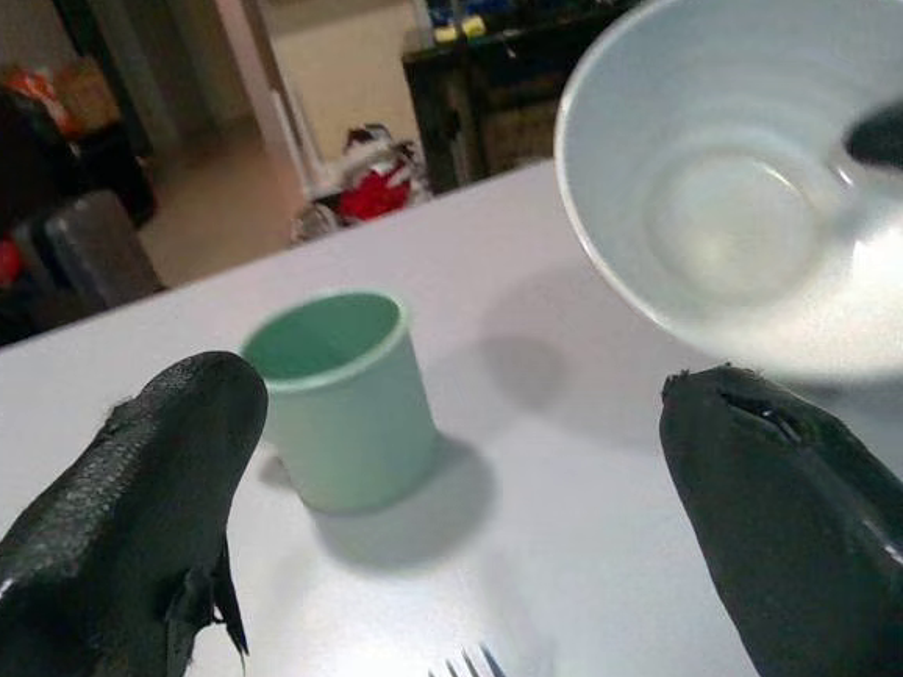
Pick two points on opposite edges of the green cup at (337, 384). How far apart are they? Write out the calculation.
Actual span ≈ 10.6 cm
Opposite edges: (315, 299), (370, 508)
Span in the image = √((370 - 315)² + (508 - 299)²) = 216 px
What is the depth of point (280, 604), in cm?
26.3
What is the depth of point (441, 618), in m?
0.240
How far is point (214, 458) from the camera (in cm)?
8.0
